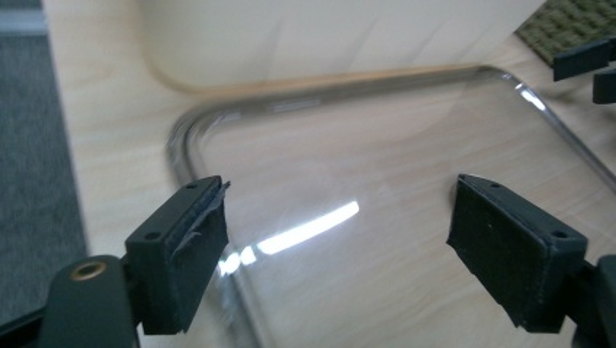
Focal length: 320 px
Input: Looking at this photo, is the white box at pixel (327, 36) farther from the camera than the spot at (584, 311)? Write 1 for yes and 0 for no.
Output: 1
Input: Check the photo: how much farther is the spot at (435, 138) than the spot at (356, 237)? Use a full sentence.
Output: From the viewpoint, the spot at (435, 138) is farther than the spot at (356, 237) by approximately 56 mm.
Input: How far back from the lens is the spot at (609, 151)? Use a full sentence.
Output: Measured from the camera, the spot at (609, 151) is 274 mm away.
